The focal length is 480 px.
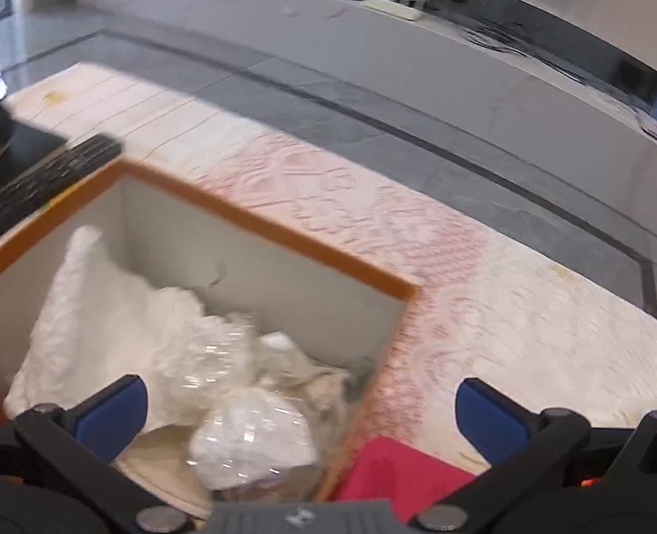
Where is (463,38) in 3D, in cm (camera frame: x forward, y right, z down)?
(144.9, 46.4, -77.0)

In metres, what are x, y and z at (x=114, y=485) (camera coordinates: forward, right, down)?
(0.060, -0.031, 0.032)

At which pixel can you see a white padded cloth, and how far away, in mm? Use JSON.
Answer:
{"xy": [100, 310], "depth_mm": 256}

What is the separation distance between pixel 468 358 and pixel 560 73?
150.4 centimetres

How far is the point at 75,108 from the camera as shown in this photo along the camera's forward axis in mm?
536

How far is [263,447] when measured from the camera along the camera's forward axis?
223 mm

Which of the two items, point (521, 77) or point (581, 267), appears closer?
point (581, 267)

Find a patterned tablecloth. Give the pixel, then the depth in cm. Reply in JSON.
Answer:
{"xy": [534, 335], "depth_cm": 41.2}

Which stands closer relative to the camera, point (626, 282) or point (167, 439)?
point (167, 439)

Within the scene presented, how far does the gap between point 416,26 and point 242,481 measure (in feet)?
5.119

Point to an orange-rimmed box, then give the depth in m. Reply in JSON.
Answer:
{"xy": [260, 227], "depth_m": 0.280}

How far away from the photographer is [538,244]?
1228 millimetres

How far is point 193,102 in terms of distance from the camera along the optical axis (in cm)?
59.1

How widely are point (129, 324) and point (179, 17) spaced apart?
76.91 inches

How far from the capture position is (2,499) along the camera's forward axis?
0.166 feet

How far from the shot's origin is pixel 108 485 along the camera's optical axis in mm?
60

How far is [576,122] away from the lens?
1379mm

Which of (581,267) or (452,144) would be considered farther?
(452,144)

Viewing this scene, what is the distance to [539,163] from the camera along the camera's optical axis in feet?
5.002

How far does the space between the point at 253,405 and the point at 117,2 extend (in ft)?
7.654
